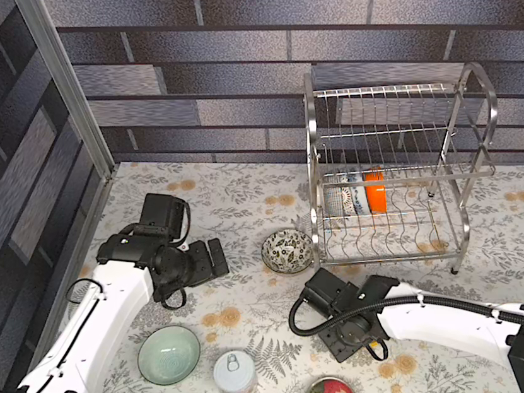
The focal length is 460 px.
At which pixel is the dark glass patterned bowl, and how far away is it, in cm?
(335, 195), 100.6 cm
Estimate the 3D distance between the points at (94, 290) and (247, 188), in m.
0.689
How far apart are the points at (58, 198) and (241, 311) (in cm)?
50.2
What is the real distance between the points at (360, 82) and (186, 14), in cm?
41.4
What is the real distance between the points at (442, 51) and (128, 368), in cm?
94.3
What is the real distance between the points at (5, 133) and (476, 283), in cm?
100.1
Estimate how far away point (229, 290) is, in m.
1.004
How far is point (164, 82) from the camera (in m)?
1.080
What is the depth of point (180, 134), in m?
1.197
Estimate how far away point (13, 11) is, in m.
0.882
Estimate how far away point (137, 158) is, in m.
1.256
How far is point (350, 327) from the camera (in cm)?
64.6
